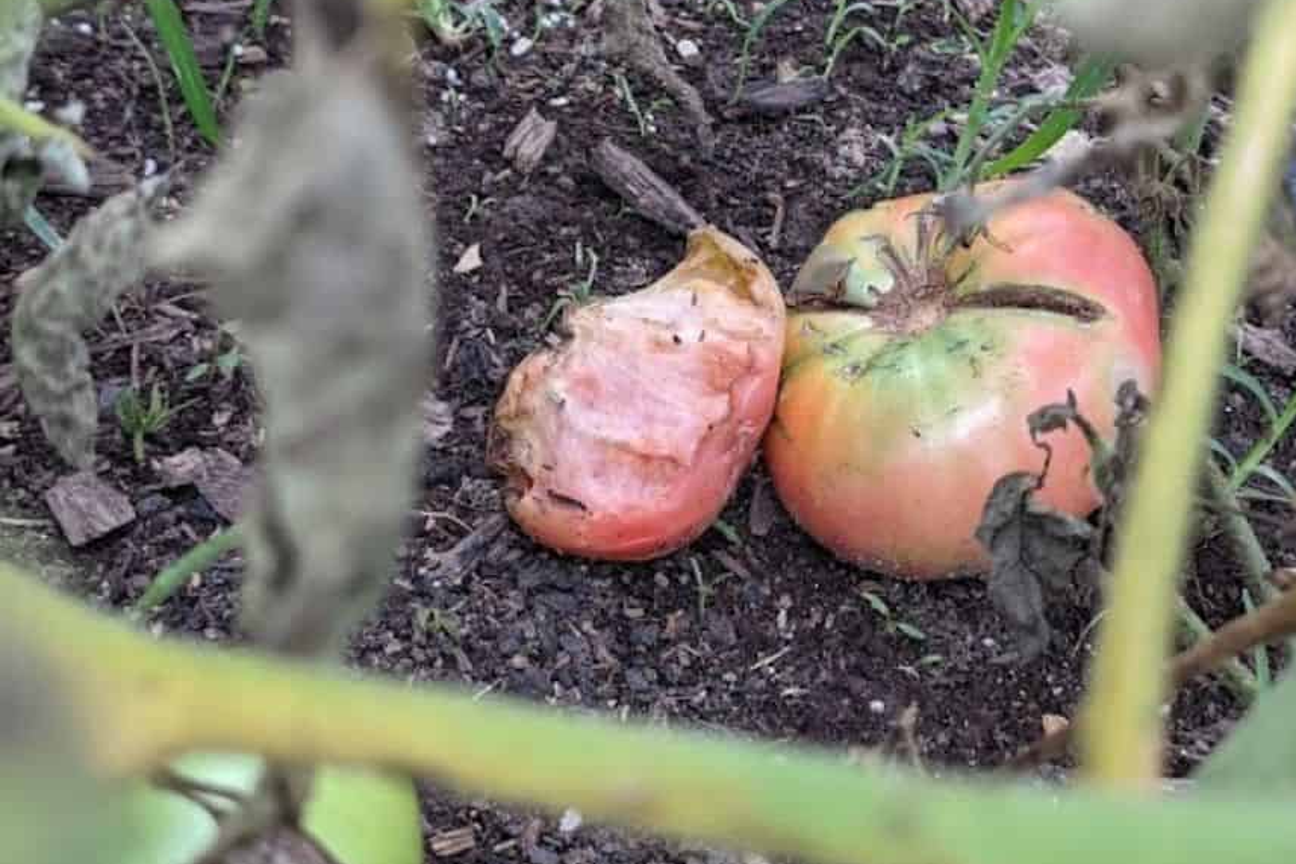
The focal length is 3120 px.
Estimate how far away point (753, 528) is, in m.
0.722
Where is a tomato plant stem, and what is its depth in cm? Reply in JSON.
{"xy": [1195, 382], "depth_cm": 34.2}
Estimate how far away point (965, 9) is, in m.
0.886
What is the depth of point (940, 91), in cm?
85.4
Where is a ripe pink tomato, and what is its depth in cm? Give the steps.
Pixel: (950, 374)
Endpoints: (791, 510), (1118, 229)
Size in pixels = sqrt((1118 - 791)**2 + (510 - 229)**2) = 431 px
True size ~ 9.5 cm
Depth = focal length * true size / size in pixels = 3120 * 9.5 / 431 = 68.8 cm
